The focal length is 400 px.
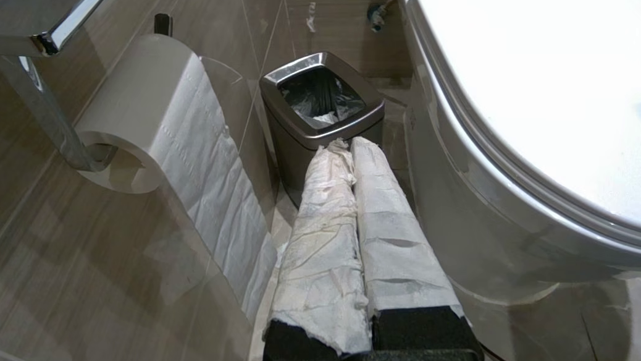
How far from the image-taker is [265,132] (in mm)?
860

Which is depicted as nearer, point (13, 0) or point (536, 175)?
point (13, 0)

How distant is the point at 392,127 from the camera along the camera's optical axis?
1.05m

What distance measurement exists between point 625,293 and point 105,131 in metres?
0.87

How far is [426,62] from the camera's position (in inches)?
22.60

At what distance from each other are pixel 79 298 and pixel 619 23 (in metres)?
0.69

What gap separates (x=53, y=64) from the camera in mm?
279

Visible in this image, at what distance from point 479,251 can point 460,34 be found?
361mm

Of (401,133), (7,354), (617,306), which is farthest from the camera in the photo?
(401,133)

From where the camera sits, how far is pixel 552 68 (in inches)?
19.12

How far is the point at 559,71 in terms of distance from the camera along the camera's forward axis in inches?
18.97

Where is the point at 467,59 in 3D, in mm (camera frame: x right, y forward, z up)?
(184, 507, 153)

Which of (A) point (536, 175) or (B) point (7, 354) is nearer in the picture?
(B) point (7, 354)

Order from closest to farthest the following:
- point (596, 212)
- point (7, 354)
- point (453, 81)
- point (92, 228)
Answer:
point (7, 354), point (92, 228), point (596, 212), point (453, 81)

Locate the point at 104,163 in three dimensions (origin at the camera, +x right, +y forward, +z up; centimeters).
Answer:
(-13.4, 24.3, 1.0)

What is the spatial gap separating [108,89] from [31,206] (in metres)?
0.09

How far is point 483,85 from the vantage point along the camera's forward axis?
476 millimetres

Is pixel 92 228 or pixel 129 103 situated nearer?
pixel 129 103

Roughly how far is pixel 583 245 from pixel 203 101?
1.254 ft

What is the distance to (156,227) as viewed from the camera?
41.3cm

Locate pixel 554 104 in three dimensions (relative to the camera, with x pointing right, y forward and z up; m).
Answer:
(0.258, 0.448, 0.084)

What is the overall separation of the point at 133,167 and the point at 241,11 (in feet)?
1.69

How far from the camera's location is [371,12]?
1044 mm
